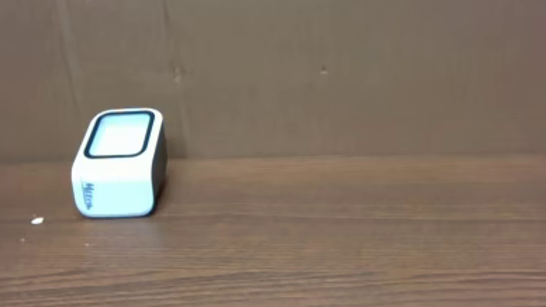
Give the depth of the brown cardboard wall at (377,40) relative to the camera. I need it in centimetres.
57.7 centimeters.

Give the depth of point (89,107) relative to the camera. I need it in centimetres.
63.6 centimeters.

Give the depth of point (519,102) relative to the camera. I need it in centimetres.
59.2 centimeters.

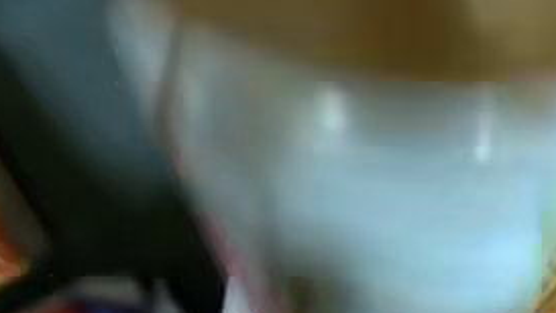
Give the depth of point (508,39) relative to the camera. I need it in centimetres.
17.4 centimeters.

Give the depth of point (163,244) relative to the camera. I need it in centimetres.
21.3 centimeters.

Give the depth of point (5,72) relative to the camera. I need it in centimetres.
20.6 centimeters.

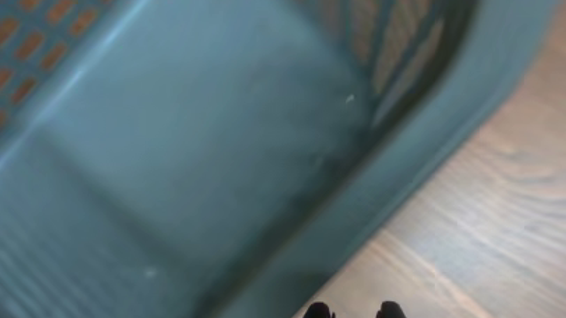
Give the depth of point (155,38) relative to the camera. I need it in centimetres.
40.6 centimeters.

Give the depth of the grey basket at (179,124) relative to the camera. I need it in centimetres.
39.8 centimeters.

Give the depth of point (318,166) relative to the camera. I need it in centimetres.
36.7 centimeters.

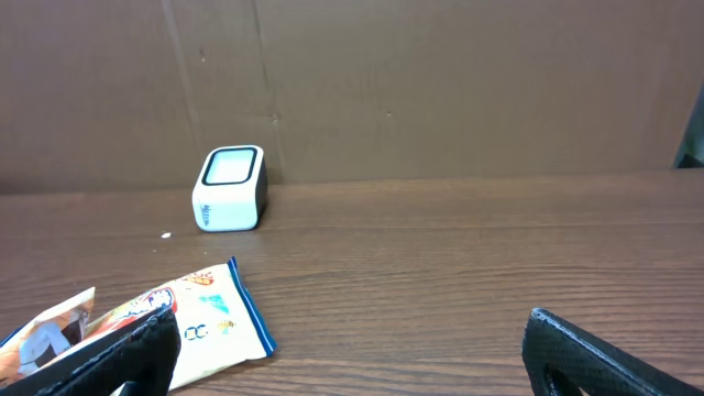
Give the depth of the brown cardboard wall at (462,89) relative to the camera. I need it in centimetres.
56.9 centimeters.

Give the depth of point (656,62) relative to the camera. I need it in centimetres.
53.3 centimeters.

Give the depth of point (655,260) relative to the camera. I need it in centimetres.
39.0 centimeters.

